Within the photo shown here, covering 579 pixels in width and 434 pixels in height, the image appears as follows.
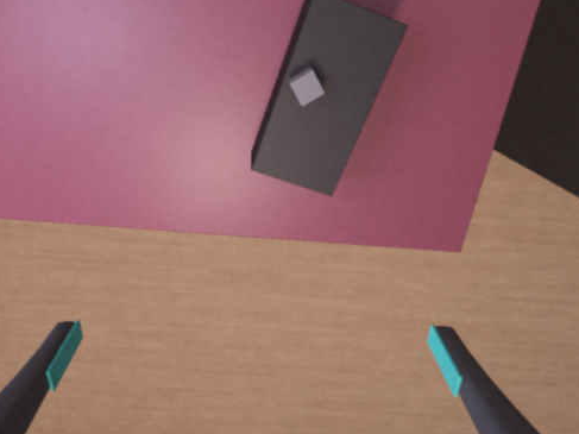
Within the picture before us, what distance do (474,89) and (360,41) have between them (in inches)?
5.83

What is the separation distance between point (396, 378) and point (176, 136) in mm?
1547

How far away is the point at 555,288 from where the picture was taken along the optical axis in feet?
5.21

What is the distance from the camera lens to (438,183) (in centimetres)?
47.3

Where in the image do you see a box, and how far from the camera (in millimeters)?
(347, 80), 362 millimeters

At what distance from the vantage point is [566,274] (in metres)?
1.56

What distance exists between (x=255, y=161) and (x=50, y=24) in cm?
21.8

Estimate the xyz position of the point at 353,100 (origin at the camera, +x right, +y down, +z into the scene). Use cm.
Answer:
(5.2, -9.6, 36.9)

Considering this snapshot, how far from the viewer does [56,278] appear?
1424 mm

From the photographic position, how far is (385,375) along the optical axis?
1.70 meters

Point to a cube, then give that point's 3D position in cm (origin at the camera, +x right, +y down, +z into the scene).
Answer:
(306, 86), at (1.2, -10.0, 34.2)

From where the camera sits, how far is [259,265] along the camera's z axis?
4.795ft

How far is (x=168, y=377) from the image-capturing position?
1.63 metres

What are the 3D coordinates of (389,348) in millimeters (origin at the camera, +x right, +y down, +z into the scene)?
(363, 483, 1649)

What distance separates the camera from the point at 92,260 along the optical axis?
1.41 m
